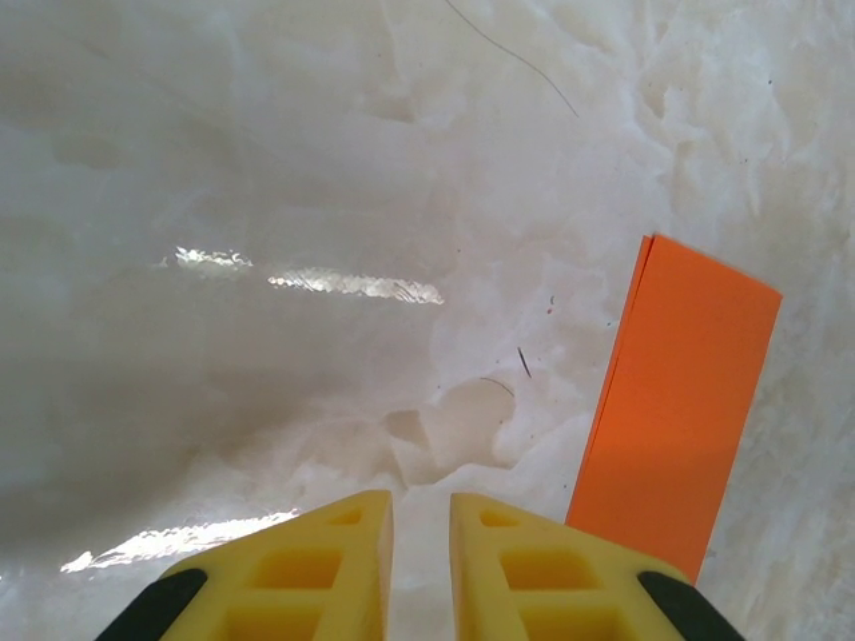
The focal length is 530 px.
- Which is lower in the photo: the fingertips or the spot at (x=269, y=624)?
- In the photo, the spot at (x=269, y=624) appears lower than the fingertips.
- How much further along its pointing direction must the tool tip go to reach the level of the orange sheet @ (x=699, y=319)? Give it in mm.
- 98 mm or so.
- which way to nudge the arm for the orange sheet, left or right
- Easy: right.
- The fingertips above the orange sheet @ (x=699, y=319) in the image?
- No.
